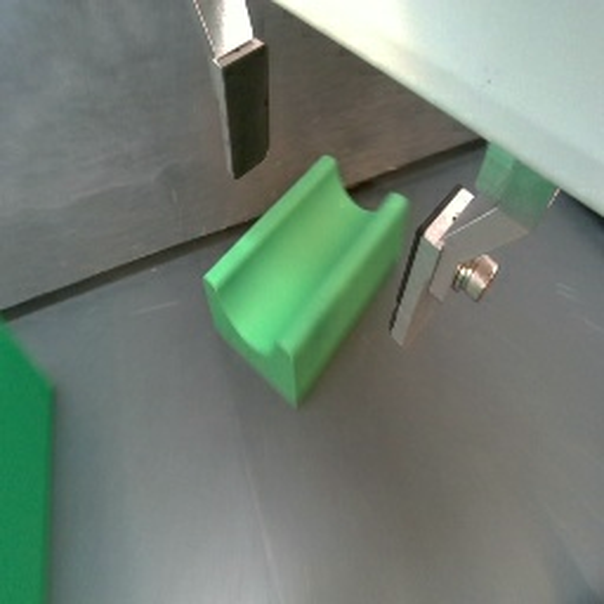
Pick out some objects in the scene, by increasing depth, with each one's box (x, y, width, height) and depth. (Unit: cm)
- green plastic block: [477, 144, 80, 85], 8.8 cm
- green plastic block: [0, 323, 52, 281], 16.9 cm
- green plastic block: [203, 156, 205, 250], 20.0 cm

